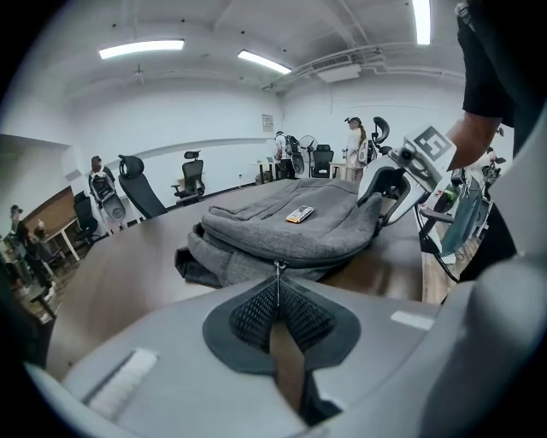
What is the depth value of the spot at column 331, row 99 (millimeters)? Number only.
2474
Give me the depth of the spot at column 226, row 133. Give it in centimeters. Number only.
280.4
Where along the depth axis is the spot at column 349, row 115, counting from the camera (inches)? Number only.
92.3
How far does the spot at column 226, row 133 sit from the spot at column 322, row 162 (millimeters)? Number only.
2517
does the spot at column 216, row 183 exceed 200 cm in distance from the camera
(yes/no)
Yes.
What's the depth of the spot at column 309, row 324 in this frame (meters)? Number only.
0.069
